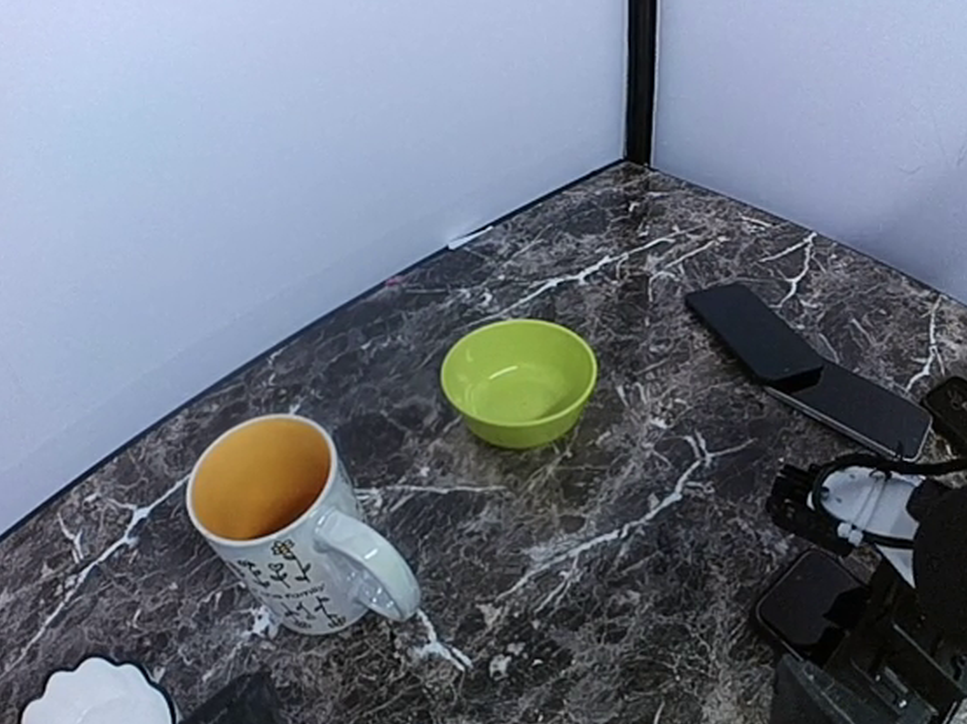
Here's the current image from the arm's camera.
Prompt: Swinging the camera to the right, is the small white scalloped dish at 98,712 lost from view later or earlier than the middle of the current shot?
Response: earlier

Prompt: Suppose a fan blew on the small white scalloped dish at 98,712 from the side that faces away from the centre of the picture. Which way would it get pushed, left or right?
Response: right

